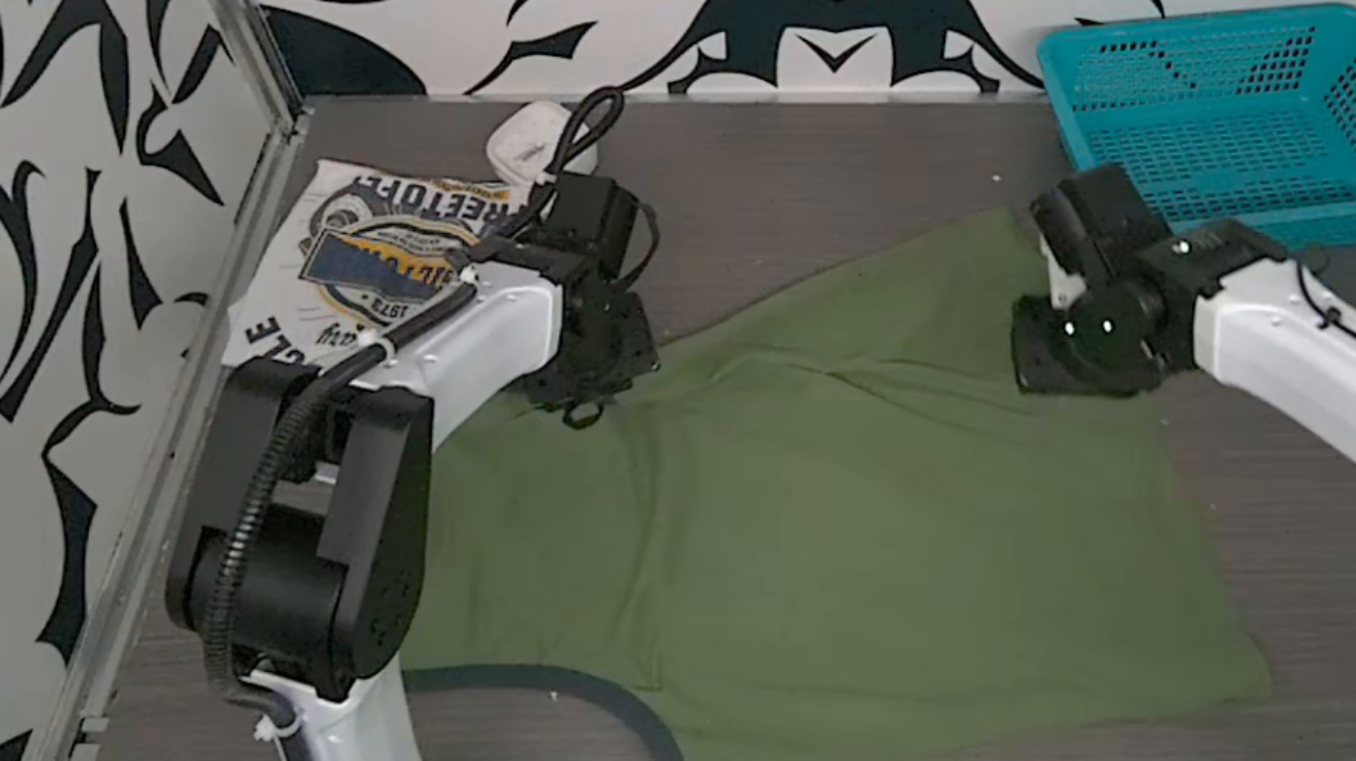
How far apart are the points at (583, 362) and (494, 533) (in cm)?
20.7
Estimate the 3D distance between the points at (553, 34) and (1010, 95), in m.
0.497
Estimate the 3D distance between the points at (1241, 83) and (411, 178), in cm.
84.7
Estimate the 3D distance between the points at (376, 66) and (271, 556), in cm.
83.8
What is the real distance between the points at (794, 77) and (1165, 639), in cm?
67.1
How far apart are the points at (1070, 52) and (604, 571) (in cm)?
66.6
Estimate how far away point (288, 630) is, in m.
0.493
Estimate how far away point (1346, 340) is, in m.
0.564
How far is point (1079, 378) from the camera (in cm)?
80.7
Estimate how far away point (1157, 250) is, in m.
0.649
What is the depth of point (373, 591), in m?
0.508
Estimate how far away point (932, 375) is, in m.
1.014
